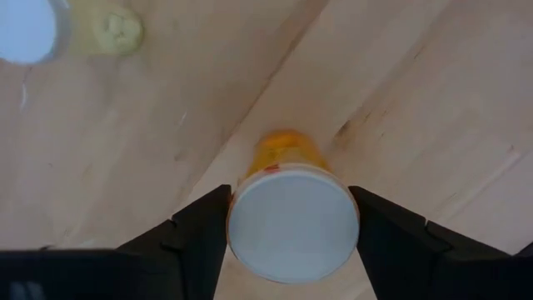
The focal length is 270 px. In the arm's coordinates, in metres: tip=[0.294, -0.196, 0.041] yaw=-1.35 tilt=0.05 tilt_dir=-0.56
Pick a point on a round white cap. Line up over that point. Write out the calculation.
Round white cap: pixel (291, 218)
Going straight down, the gripper lands at: (293, 199)
Error right in the picture ≈ -0.003 m
Error up in the picture ≈ 0.001 m
Picture right, in the arm's axes = (cos(yaw), sin(yaw)) = (cos(-1.35), sin(-1.35)) = (0.219, -0.976)
Picture up, in the arm's axes = (-sin(yaw), cos(yaw)) = (0.976, 0.219)
Move = error right × picture right + error up × picture up = -0.003 × (0.219, -0.976) + 0.001 × (0.976, 0.219) = (0.000, 0.003) m
New position = tip + move = (0.294, -0.196) + (0.000, 0.003) = (0.294, -0.193) m
Distance to move = √(0.000² + 0.003²) = 0.003 m
Lined up before the move (within 0.02 m)? 0.003 < 0.02, so yes
